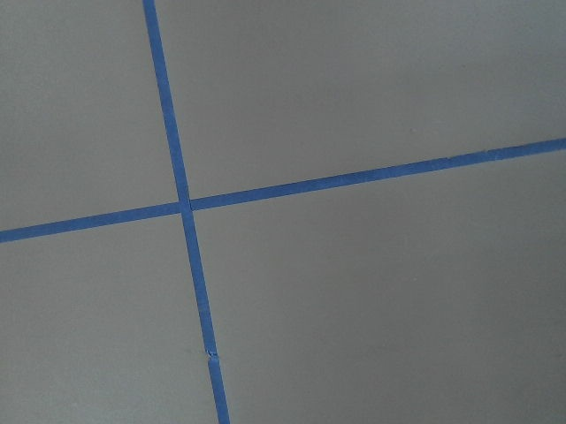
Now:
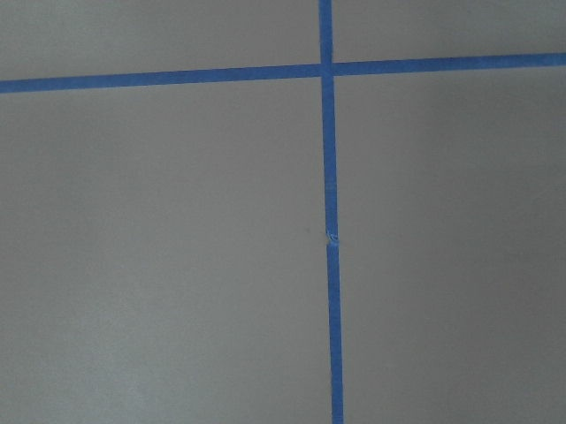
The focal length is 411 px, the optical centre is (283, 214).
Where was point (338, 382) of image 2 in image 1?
out of view
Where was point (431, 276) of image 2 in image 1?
[307, 377]
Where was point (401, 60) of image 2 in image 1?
[250, 190]
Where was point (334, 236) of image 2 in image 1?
[214, 353]
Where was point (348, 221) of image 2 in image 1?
[225, 337]
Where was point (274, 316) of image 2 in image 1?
out of view
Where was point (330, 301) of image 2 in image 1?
[219, 413]
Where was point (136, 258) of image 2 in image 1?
[31, 397]
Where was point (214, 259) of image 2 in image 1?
[105, 389]
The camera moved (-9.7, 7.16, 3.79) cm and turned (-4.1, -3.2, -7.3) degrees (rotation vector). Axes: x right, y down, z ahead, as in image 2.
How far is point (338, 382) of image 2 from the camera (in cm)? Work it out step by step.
Same point in image 1: out of view, so can't triangulate
Depth ~ 35.7 cm
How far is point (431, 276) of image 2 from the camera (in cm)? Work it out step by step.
Same point in image 1: (307, 377)
Lens distortion: small
Without the rotation = (307, 377) rotated by (4.1, 3.2, 7.3) degrees = (311, 348)
Parallax in x = 311 - 431 = -120 px
Pixels from centre = 311 - 283 = 28 px
Depth = (focal length * move right - pixels from centre * move ahead) / parallax = (411 * (-9.7) - 28 * 3.79) / (-120) = (-3986.7 - 106.12) / (-120) = -4092.82 / (-120) = 34.1 cm
